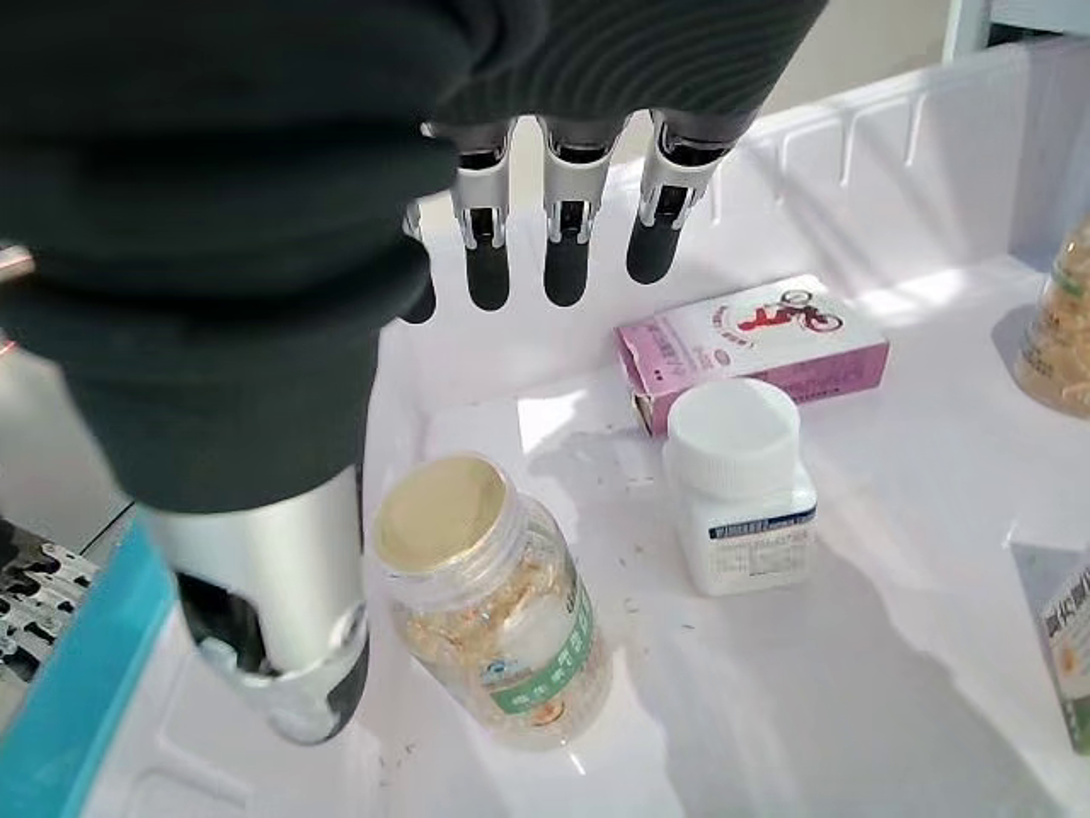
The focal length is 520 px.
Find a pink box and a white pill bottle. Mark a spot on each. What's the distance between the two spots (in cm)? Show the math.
Pink box: pixel (753, 350), depth ~ 24.4 cm
White pill bottle: pixel (741, 486), depth ~ 15.2 cm
Difference across the image ~ 6.6 cm
Depth difference = 24.4 - 15.2 = 9.2 cm
Total distance = sqrt(difference across the image**2 + depth difference**2) = sqrt(6.6**2 + 9.2**2) = 11.3 cm
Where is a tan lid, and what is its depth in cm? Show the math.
Position in the image: (441, 513)
Opposite edges: (387, 564), (487, 464)
Apparent size = sqrt((487 - 387)**2 + (564 - 464)**2) = 141 px
Real size ~ 3.4 cm
Distance = focal length * real size / apparent size = 520 * 3.4 / 141 = 12.5 cm
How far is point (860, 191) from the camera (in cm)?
25.4
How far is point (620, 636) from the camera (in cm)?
18.1
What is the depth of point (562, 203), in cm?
13.6
